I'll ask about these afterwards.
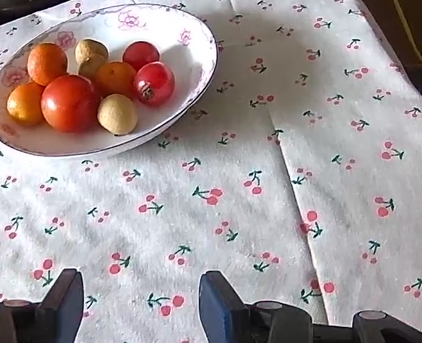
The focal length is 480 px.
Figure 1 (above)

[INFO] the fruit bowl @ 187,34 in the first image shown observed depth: 14.8 in
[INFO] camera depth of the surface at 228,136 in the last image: 12.9 in
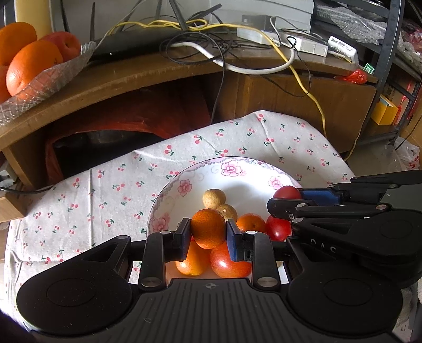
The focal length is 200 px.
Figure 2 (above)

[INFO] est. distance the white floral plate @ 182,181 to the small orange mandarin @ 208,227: 4.0 in
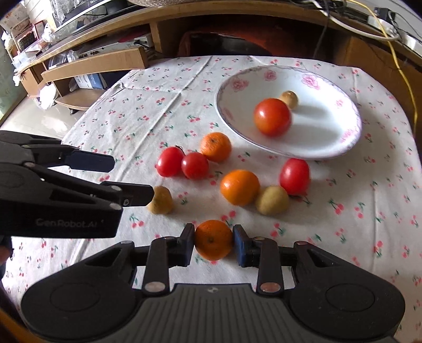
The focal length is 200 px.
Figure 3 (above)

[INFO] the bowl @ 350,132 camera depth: 7.1 in
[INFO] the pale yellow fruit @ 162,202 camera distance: 7.0 in
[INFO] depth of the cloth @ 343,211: 6.5 in
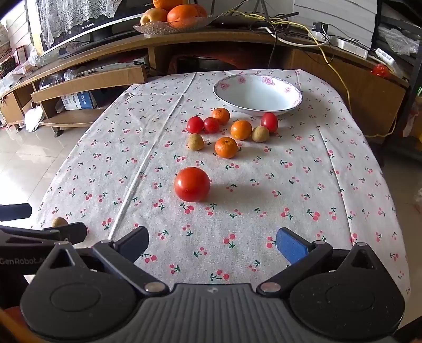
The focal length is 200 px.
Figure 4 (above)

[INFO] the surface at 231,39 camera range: 16.6 in
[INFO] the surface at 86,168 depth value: 11.4 in
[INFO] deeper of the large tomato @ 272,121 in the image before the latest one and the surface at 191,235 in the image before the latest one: the large tomato @ 272,121 in the image before the latest one
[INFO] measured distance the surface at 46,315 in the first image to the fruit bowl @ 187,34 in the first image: 12.3 in
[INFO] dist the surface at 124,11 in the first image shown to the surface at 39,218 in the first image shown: 8.1 in
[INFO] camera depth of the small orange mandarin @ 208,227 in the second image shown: 5.5 in
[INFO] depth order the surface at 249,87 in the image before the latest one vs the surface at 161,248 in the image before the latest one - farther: the surface at 249,87 in the image before the latest one
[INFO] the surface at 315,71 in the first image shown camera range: 14.1 in
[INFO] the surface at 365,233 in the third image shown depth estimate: 5.8 in
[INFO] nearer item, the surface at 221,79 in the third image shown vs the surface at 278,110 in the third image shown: the surface at 278,110 in the third image shown
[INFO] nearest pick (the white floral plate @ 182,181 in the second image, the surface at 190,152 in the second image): the white floral plate @ 182,181 in the second image
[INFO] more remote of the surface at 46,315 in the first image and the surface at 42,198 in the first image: the surface at 42,198 in the first image
